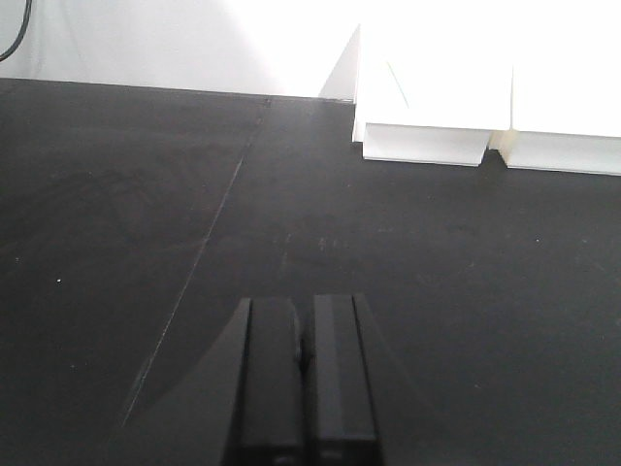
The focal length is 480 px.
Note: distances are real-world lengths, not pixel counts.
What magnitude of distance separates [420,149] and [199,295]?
0.986 feet

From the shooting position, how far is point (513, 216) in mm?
453

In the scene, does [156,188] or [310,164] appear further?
[310,164]

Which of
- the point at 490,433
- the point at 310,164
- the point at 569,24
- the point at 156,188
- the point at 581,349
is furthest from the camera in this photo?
the point at 569,24

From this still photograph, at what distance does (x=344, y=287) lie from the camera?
0.361m

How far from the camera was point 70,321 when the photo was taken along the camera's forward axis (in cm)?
32.2

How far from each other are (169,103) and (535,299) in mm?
517

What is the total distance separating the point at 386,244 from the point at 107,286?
22.5 centimetres

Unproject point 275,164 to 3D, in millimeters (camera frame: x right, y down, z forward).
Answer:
(-32, -51, 530)

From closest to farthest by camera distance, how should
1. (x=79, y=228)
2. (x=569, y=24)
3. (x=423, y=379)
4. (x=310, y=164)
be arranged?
(x=423, y=379), (x=79, y=228), (x=310, y=164), (x=569, y=24)

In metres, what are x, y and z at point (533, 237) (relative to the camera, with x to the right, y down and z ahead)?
(0.203, 0.024, 0.427)

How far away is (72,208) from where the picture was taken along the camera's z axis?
440 mm

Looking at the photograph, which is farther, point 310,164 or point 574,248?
point 310,164

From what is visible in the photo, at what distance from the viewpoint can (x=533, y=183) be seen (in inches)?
19.92

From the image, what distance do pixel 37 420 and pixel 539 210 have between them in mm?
440

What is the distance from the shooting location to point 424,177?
0.513 metres

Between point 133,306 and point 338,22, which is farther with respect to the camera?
point 338,22

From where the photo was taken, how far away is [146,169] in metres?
0.512

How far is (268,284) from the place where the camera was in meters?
0.362

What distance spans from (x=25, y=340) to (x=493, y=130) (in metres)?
0.448

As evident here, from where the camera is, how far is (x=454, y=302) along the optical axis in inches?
13.89

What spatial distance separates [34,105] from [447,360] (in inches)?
23.97

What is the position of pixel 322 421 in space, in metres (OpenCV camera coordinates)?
(0.003, 0.032, 0.073)
